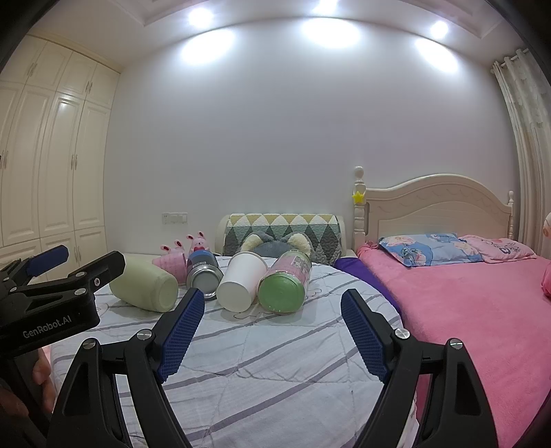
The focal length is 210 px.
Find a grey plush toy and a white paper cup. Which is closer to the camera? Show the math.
Grey plush toy: at (259, 243), depth ≈ 110.2 cm
White paper cup: at (236, 293), depth ≈ 28.6 cm
Compare the depths: 28.6 < 110.2
Answer: white paper cup
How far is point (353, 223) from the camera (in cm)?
128.6
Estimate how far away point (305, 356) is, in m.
0.188
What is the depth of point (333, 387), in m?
0.143
